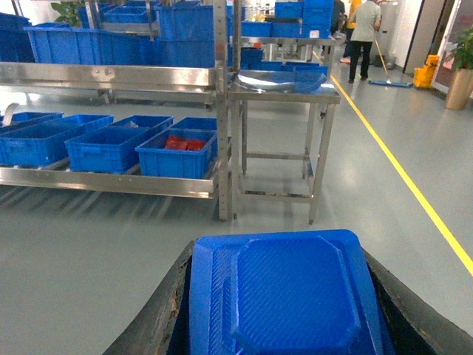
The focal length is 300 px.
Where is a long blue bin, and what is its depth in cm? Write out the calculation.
Pixel: (293, 292)
Edges: (190, 292), (375, 292)
Span in pixels = 375 - 190 = 185 px
True span ≈ 4.5 cm
Depth = focal length * true span / span in pixels = 300 * 4.5 / 185 = 7.3 cm
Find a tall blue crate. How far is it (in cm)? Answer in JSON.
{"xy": [106, 149], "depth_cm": 158.5}
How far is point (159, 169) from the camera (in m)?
1.56
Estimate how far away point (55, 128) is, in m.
1.99
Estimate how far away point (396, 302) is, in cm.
6.7
